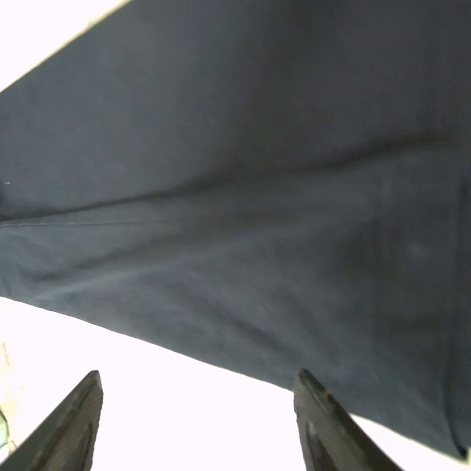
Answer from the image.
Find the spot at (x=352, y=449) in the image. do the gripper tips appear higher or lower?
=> higher
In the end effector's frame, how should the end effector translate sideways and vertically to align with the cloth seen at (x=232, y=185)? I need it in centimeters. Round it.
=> right: 2 and up: 4
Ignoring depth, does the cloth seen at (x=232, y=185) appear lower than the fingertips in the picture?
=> no
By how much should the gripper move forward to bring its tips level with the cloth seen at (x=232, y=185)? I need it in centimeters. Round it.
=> 8
